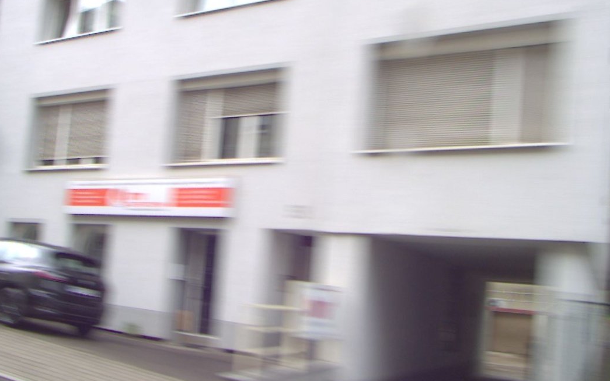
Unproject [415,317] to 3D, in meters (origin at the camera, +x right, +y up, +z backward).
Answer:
(2.48, -2.74, -12.86)

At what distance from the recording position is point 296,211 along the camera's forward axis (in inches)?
433

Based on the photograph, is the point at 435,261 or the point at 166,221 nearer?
the point at 166,221

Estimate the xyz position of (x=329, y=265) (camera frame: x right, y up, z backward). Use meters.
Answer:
(0.42, -1.27, -10.06)

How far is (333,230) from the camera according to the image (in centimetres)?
1011

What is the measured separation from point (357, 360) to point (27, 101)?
10835 mm

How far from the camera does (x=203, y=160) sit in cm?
1248

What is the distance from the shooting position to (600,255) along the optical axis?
10.0 meters

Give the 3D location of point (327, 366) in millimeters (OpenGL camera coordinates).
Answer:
(377, -2811, -9368)

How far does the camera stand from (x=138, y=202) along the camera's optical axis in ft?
41.1

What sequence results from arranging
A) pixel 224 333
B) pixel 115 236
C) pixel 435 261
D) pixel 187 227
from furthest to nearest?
pixel 435 261, pixel 115 236, pixel 187 227, pixel 224 333

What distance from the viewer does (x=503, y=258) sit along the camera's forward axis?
1253 centimetres

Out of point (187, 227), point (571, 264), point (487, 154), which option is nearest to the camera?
point (571, 264)

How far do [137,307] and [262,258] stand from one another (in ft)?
10.7

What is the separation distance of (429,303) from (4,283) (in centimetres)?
928

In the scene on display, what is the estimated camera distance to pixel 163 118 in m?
12.8

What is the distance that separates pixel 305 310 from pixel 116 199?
6132 millimetres

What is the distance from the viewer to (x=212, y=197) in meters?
11.7

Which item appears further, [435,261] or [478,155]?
[435,261]

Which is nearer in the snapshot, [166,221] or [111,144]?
[166,221]

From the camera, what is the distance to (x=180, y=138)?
42.3 feet

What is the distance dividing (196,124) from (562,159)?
7368mm

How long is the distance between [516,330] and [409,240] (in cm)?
2646
